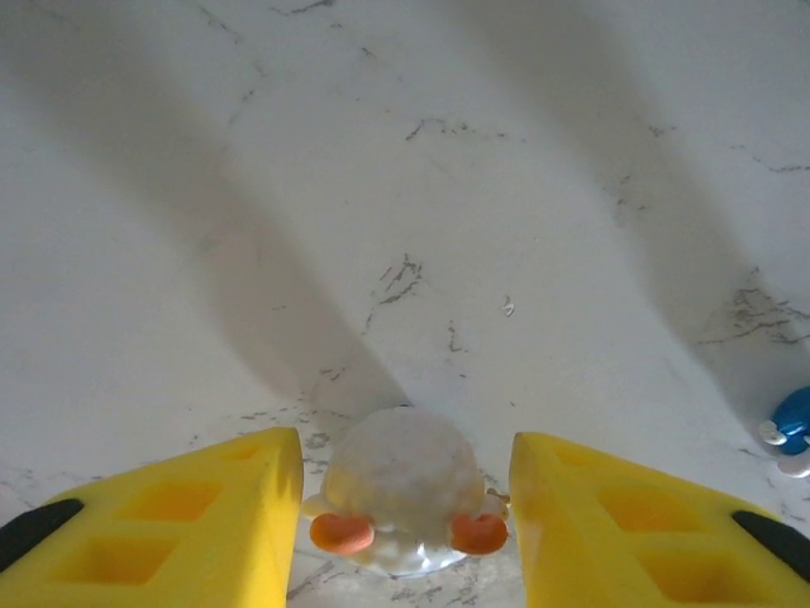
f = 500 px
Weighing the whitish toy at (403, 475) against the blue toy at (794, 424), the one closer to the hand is the whitish toy.
